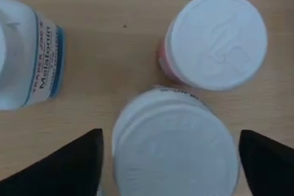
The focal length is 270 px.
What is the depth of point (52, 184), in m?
0.06
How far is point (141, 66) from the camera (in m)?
0.18
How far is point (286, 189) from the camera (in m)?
0.08
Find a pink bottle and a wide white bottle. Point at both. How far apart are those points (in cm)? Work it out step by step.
Pink bottle: at (218, 40), depth ≈ 11.3 cm
Wide white bottle: at (174, 156), depth ≈ 9.3 cm
Difference in the image plane ≈ 4.8 cm
Depth difference = 11.3 − 9.3 = 2.0 cm
Distance = √(difference in the image plane² + depth difference²) = √(4.8² + 2.0²) = 5.2 cm
